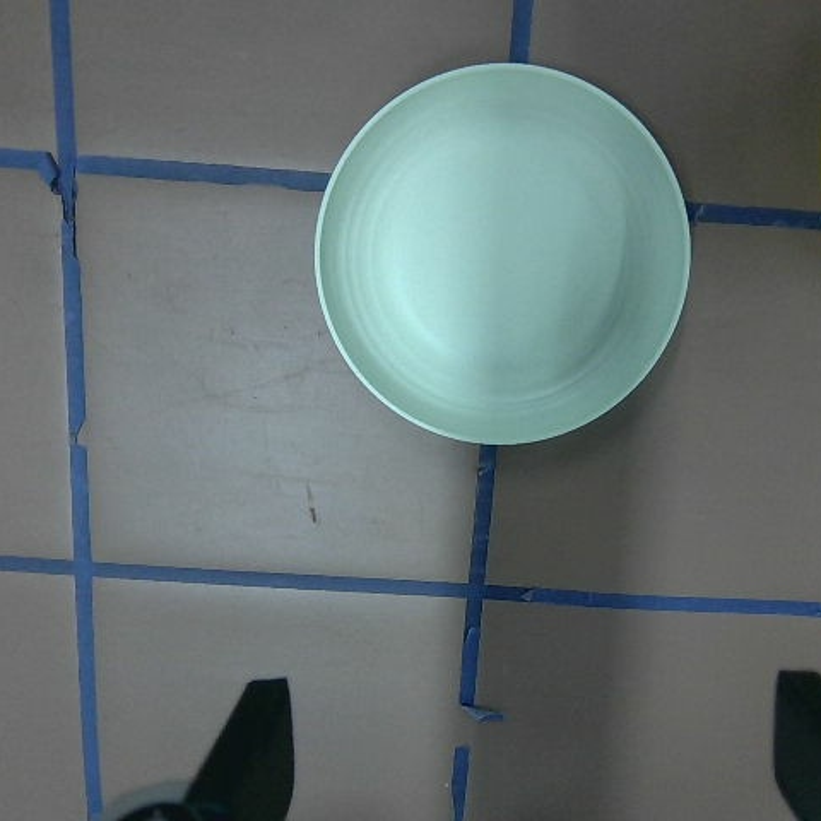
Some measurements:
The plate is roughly 20 cm across.
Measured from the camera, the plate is 44 cm away.
